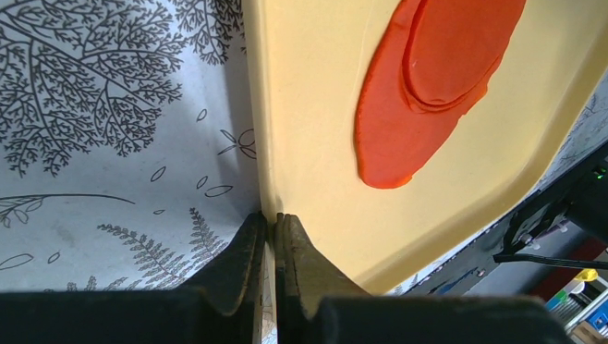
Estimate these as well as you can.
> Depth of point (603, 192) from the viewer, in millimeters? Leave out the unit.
386
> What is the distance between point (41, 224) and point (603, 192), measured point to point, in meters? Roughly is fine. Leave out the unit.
0.45
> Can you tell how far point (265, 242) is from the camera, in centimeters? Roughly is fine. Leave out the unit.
13
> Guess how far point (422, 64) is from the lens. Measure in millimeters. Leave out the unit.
142
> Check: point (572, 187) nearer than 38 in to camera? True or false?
True.
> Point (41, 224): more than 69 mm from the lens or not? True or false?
True.
